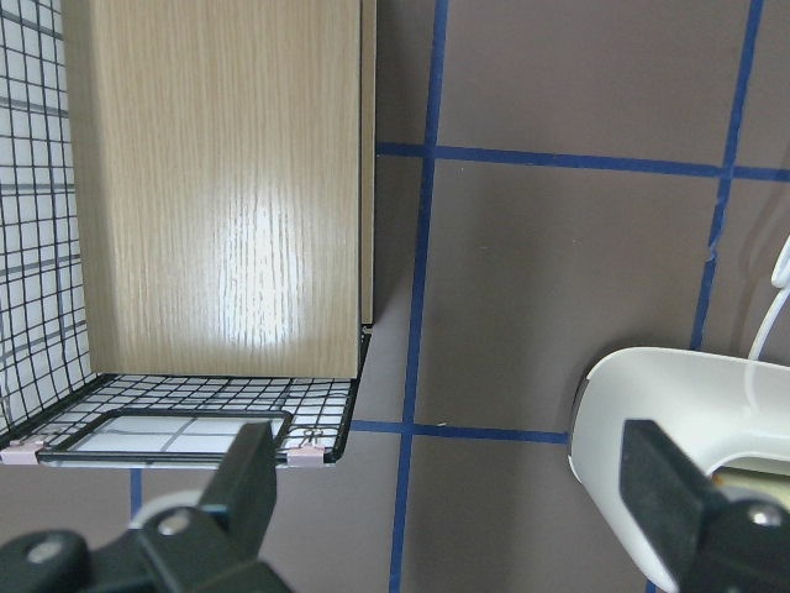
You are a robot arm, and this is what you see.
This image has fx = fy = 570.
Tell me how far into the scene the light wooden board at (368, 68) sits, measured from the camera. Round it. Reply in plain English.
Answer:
The light wooden board at (368, 68) sits about 0.41 meters away.
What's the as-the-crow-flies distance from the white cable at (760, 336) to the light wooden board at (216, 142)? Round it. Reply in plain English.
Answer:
It comes to 0.46 meters.
